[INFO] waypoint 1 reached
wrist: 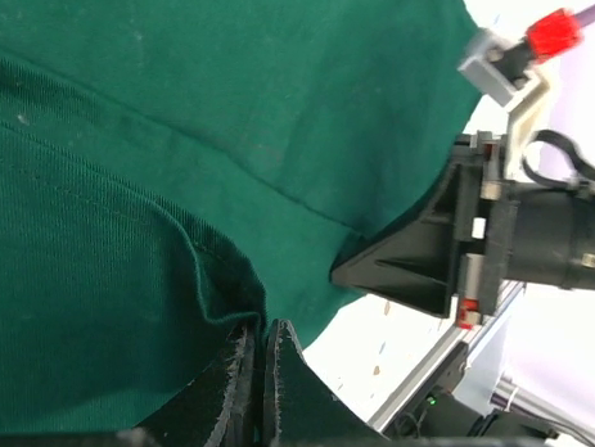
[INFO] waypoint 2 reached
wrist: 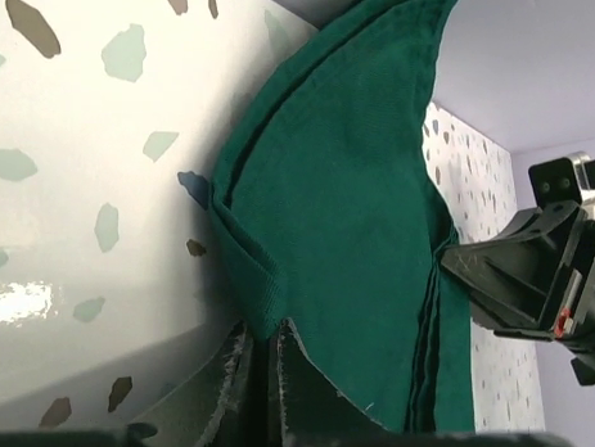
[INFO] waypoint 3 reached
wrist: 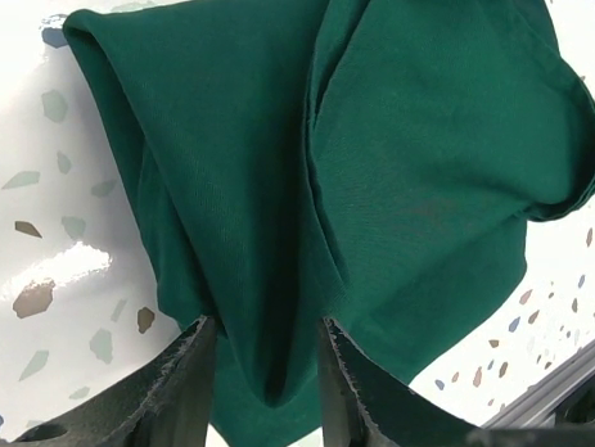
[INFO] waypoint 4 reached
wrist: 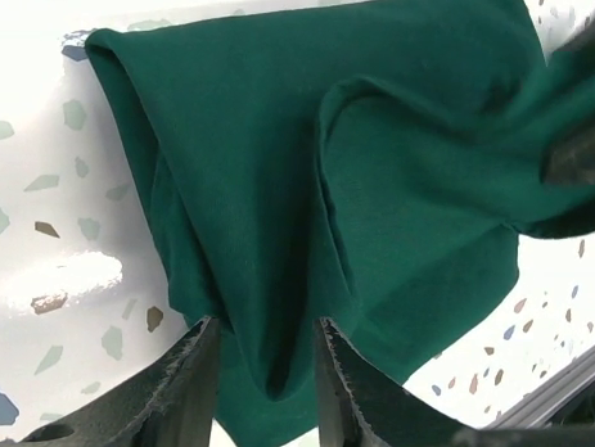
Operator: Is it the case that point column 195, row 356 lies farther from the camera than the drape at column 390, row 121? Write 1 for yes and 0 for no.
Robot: 0
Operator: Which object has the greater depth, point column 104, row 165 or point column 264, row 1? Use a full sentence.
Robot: For point column 104, row 165 versus point column 264, row 1, the deeper object is point column 264, row 1.
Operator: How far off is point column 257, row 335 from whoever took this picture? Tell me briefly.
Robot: The scene depth at point column 257, row 335 is 0.180 metres.
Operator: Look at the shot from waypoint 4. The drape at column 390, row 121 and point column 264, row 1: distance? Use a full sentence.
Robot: Between the drape at column 390, row 121 and point column 264, row 1, the distance is 0.096 metres.
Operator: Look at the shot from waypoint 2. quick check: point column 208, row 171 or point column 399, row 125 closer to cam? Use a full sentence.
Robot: Comparing point column 208, row 171 with point column 399, row 125, the nearer to the camera is point column 208, row 171.
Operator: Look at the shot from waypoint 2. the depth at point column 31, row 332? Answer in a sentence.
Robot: The camera's distance to point column 31, row 332 comes out to 0.097 metres.
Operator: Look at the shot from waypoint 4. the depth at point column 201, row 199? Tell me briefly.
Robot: The depth of point column 201, row 199 is 0.179 metres.
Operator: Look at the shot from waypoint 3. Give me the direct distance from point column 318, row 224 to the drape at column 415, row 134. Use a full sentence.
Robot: Measured point to point, point column 318, row 224 and the drape at column 415, row 134 are 0.076 metres apart.
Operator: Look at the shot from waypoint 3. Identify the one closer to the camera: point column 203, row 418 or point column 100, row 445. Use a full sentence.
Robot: Of point column 100, row 445 and point column 203, row 418, the one nearer the lens is point column 100, row 445.
